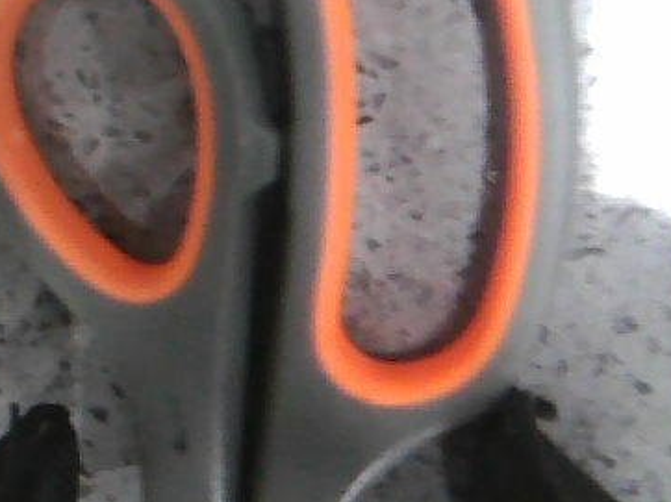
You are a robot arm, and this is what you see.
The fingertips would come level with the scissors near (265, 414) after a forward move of 0.7 cm.
